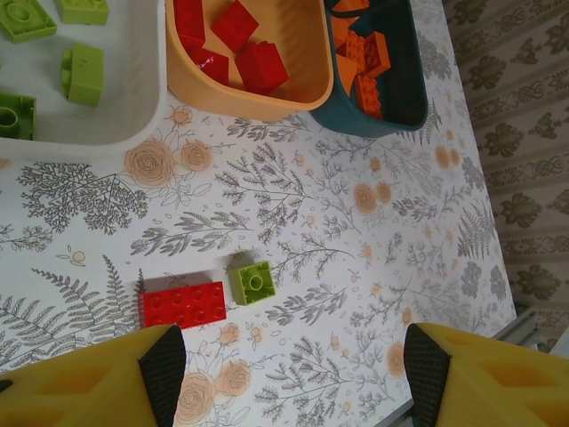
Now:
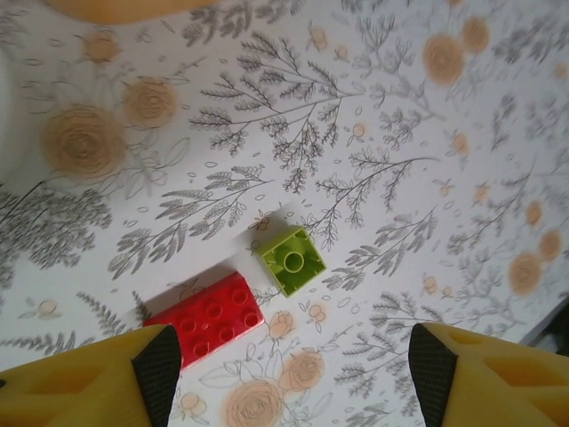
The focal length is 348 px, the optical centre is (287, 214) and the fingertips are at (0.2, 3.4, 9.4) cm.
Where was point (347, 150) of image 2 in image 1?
[300, 229]
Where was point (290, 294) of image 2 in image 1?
[249, 303]
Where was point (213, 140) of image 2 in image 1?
[225, 192]
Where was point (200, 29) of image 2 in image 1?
[237, 129]
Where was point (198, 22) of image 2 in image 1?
[237, 125]
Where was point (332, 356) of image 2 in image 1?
[258, 374]
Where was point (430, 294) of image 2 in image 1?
[334, 350]
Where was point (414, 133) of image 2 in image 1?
[342, 235]
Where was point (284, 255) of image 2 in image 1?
[251, 276]
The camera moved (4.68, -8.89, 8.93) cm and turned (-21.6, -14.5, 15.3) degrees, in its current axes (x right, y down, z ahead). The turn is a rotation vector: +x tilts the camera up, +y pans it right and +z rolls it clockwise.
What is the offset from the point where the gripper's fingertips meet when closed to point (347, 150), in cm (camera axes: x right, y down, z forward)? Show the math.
Same point in image 1: (300, 229)
Lens distortion: small
Corrected for the turn = (300, 229) rotated by (21.6, 14.5, -15.3) degrees = (380, 74)
Parallax in y = 74 - 150 = -76 px
Pixels from centre = 74 - 214 = -140 px
Depth = (focal length × move down - pixels from centre × move ahead) / parallax = (348 × (-8.89) - (-140) × 8.93) / (-76) = (-3093.72 - (-1250.2)) / (-76) = -1843.52 / (-76) = 24.3 cm
Right of the camera = (x - centre x) × depth / focal length = (347 - 287) × 24.3 / 348 = 4.2 cm
Down from the camera = (y - centre y) × depth / focal length = (150 - 214) × 24.3 / 348 = -4.5 cm
From the fingertips = (right, down, depth) - fingertips = (4.2, -4.5, 24.3) - (0.2, 3.4, 9.4) = (4.0, -7.9, 14.9) cm
Between the fingers? no
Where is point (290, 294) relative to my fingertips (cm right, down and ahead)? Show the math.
Same point in image 1: (249, 303)
Lens distortion: small
Corrected for the turn = (249, 303) rotated by (21.6, 14.5, -15.3) degrees = (344, 166)
Parallax in y = 166 - 294 = -128 px
Pixels from centre = 166 - 214 = -48 px
Depth = (focal length × move down - pixels from centre × move ahead) / parallax = (348 × (-8.89) - (-48) × 8.93) / (-128) = (-3093.72 - (-428.64)) / (-128) = -2665.08 / (-128) = 20.8 cm
Right of the camera = (x - centre x) × depth / focal length = (290 - 287) × 20.8 / 348 = 0.2 cm
Down from the camera = (y - centre y) × depth / focal length = (294 - 214) × 20.8 / 348 = 4.8 cm
From the fingertips = (right, down, depth) - fingertips = (0.2, 4.8, 20.8) - (0.2, 3.4, 9.4) = (0.0, 1.4, 11.4) cm
Between the fingers? no
